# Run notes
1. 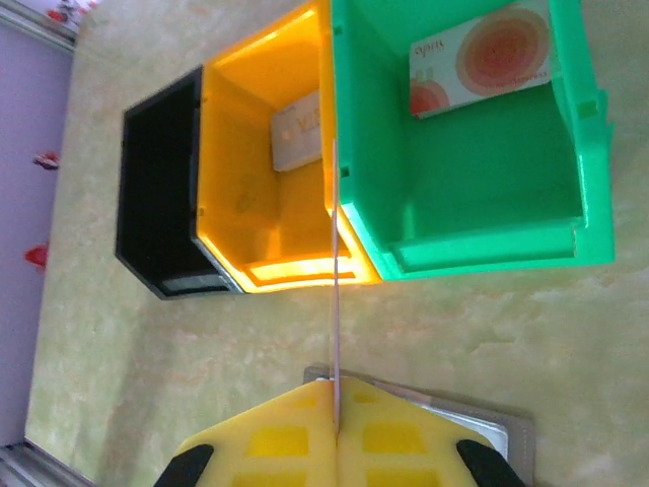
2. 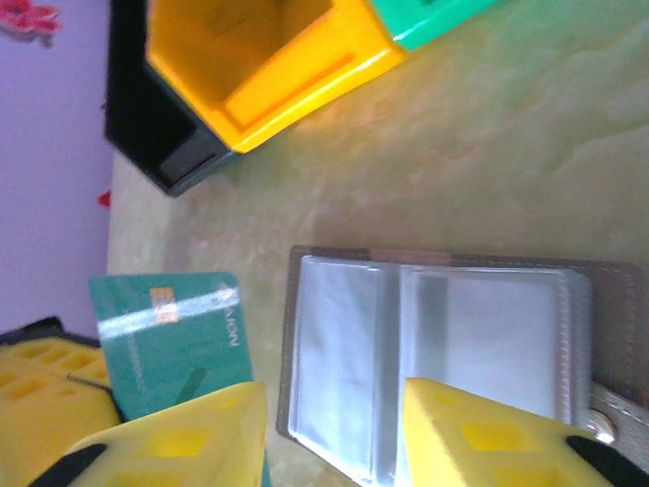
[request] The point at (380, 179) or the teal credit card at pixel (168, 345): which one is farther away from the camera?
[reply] the point at (380, 179)
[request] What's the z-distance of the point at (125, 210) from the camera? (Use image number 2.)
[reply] 0.559 m
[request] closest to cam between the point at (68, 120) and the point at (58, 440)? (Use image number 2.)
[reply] the point at (58, 440)
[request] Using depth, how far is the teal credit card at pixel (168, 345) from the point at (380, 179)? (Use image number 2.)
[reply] 0.113 m
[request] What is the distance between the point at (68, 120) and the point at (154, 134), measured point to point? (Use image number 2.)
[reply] 0.500 m
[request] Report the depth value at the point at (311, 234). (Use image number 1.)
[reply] 0.318 m
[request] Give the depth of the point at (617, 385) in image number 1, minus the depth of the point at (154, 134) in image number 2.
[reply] -0.111 m
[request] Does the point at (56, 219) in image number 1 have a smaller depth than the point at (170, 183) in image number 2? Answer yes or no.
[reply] no
